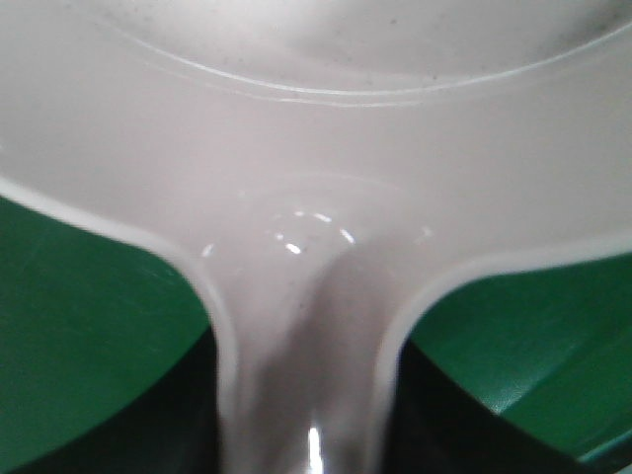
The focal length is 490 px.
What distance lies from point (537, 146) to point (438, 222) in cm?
2.7

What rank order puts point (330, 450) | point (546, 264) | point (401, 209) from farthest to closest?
point (546, 264)
point (401, 209)
point (330, 450)

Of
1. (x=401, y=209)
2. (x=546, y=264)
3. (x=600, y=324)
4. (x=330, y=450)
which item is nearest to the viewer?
(x=330, y=450)

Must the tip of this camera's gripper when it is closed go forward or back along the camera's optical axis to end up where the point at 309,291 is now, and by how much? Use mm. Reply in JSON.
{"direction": "back", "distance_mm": 21}

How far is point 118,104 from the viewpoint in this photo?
0.111 m

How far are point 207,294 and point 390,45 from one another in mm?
77

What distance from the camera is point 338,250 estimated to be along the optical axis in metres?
0.106

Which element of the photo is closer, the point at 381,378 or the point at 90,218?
the point at 381,378

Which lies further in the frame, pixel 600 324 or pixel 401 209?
pixel 600 324

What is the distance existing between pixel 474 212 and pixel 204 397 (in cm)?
6.8

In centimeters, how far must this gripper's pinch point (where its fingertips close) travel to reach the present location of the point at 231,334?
2.9

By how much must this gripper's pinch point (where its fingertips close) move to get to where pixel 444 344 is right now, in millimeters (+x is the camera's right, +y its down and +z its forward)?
(53, 17, 61)

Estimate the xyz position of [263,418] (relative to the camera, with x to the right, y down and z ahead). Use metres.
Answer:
(-0.005, 0.029, 0.070)

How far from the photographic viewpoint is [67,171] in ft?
0.345

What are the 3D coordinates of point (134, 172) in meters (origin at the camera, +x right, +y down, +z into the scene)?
(-0.036, -0.010, 0.108)

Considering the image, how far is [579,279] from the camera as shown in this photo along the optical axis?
0.161 m

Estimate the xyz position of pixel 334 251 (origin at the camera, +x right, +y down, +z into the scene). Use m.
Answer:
(0.007, 0.008, 0.106)

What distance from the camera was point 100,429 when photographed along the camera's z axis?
2.71 inches

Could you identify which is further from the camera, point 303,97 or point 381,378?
point 303,97

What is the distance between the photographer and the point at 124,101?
0.112 m

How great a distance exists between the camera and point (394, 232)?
0.363 ft

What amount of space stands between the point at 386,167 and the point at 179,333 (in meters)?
0.120

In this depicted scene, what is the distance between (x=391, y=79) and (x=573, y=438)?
0.169 m

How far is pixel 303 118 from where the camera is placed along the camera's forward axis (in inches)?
4.67

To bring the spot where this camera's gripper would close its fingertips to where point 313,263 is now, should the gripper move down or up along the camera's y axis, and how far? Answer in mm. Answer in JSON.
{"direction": "up", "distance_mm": 20}

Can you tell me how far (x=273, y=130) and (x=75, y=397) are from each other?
0.585 ft

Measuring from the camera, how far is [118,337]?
7.96 inches
